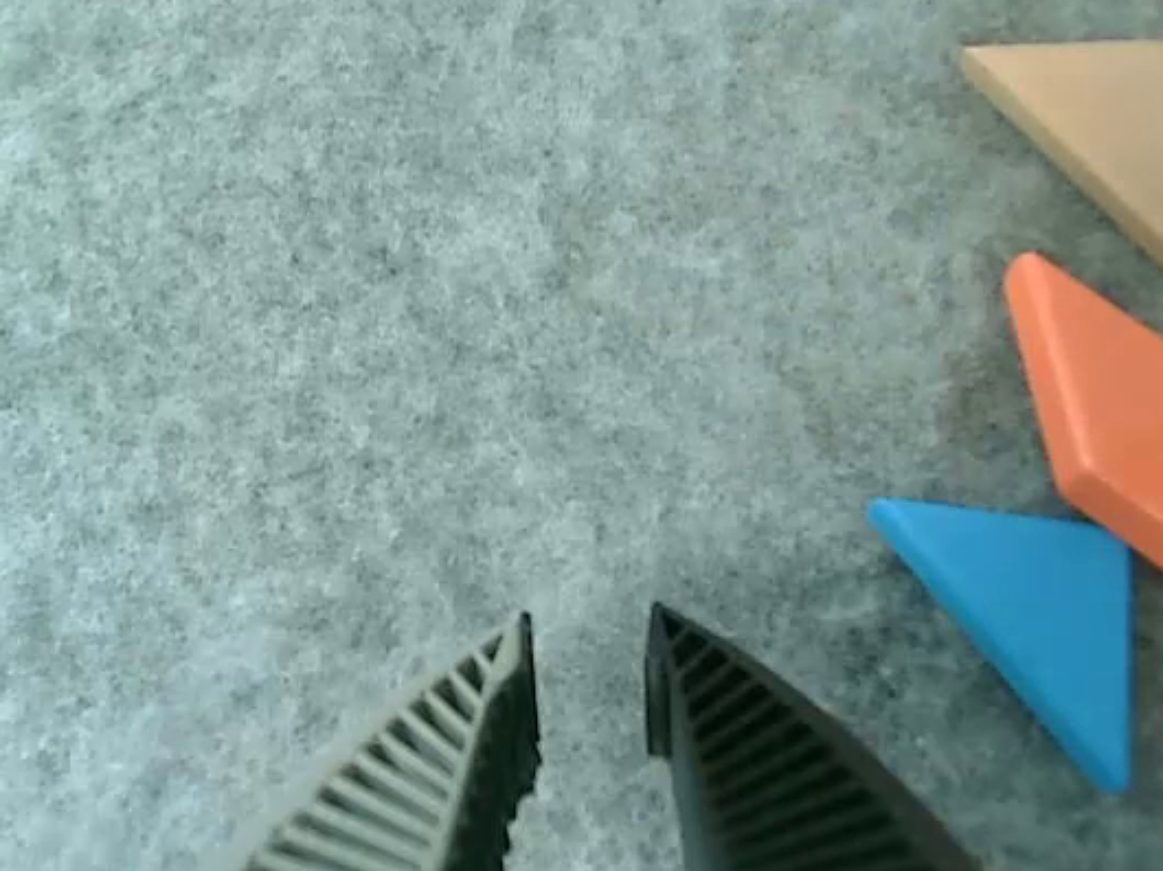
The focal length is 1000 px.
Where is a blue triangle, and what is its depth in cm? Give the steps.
Position in the image: (1025, 630)
Endpoints: (988, 655), (1120, 543)
Size in pixels = √((1120 - 988)² + (655 - 543)²) = 173 px
True size ≈ 2.1 cm
Distance from the camera = focal length × true size / size in pixels = 1000 × 2.1 / 173 = 12.1 cm
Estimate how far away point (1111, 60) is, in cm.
13.4
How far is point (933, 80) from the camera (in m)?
0.138
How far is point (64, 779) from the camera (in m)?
0.138
